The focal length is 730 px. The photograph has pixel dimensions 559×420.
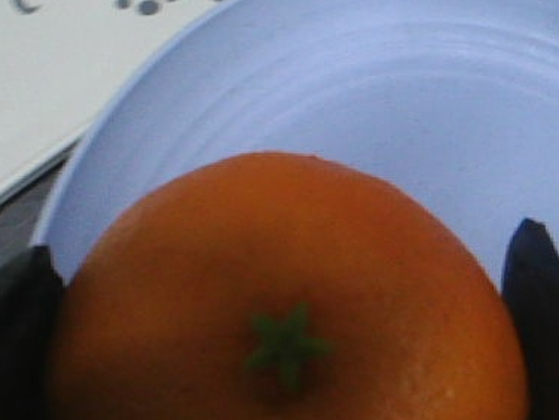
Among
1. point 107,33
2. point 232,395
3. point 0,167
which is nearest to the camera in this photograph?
point 232,395

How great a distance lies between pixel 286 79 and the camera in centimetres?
22.9

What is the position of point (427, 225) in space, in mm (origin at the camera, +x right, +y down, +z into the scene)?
(20, 2, 100)

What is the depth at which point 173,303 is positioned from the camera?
9.0cm

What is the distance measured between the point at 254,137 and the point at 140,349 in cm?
14.3

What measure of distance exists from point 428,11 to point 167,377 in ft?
0.587

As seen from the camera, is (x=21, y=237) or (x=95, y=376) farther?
(x=21, y=237)

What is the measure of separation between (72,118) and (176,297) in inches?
5.94

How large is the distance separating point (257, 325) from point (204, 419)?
0.012 m

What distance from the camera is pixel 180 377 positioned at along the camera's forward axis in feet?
0.281

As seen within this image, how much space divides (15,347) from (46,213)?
105 mm

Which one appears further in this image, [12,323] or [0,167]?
[0,167]

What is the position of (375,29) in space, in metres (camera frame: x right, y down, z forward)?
(0.031, -0.059, 0.232)

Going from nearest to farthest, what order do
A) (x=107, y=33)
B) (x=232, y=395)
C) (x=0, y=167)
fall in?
1. (x=232, y=395)
2. (x=0, y=167)
3. (x=107, y=33)

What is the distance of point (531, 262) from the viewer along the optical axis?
104 mm

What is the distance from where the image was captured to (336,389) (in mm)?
84

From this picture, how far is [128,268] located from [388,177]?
143mm

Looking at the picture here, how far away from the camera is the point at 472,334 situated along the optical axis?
0.297 ft

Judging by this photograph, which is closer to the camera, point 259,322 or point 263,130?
point 259,322

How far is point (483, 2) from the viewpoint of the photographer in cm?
22.9

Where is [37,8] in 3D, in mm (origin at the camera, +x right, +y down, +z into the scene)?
(-81, -67, 243)

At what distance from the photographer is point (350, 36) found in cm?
23.2

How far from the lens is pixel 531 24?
0.753 ft
